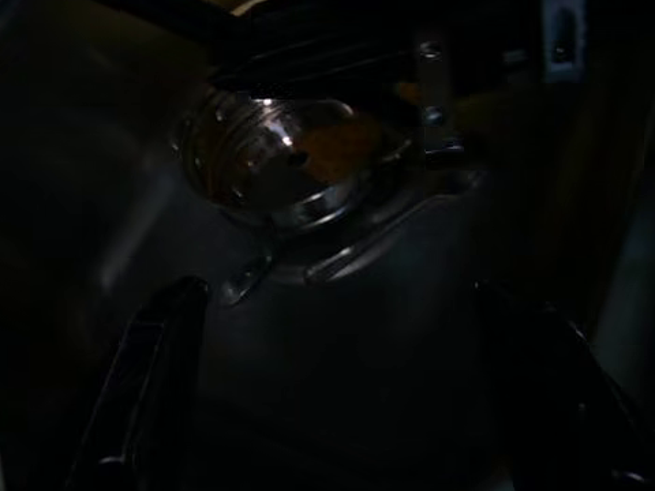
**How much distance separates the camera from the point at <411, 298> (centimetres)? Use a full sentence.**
In this image, the depth of the point at <411, 298> is roughly 38.8 centimetres.

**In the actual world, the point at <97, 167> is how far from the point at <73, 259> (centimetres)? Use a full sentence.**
The real-world distance between the point at <97, 167> and the point at <73, 259> is approximately 7.4 centimetres.

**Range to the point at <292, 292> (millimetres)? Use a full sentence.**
The point at <292, 292> has a depth from the camera of 408 millimetres.

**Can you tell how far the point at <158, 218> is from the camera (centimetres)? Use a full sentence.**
In camera coordinates, the point at <158, 218> has a depth of 45.0 centimetres.

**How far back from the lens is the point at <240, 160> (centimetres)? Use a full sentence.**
The camera sees the point at <240, 160> at a depth of 45.8 centimetres.

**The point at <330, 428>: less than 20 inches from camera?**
yes

